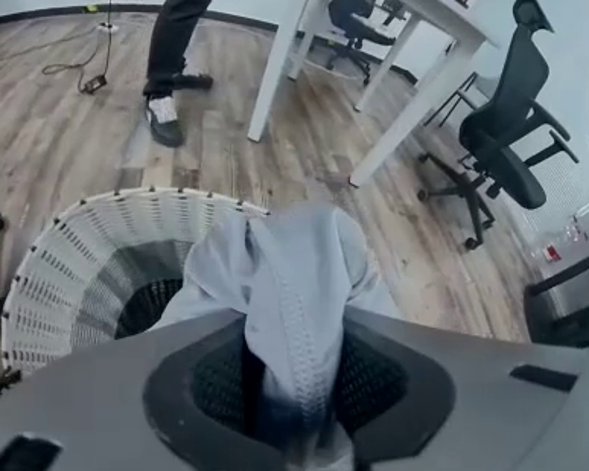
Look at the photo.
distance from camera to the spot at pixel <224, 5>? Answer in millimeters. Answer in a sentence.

The camera is separated from the spot at pixel <224, 5> by 1352 millimeters.

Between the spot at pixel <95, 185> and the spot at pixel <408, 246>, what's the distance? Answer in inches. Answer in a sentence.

As the crow flies, the spot at pixel <95, 185> to the spot at pixel <408, 246> is 48.5 inches.

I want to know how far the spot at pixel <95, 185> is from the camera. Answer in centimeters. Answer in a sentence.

In camera coordinates, the spot at pixel <95, 185> has a depth of 59.4 centimeters.

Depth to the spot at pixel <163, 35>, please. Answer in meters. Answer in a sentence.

The distance between the lens and the spot at pixel <163, 35> is 0.523 meters.

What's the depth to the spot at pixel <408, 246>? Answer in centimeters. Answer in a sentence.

The spot at pixel <408, 246> lies at roughly 97.6 centimeters from the camera.

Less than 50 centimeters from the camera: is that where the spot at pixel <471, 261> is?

Nope

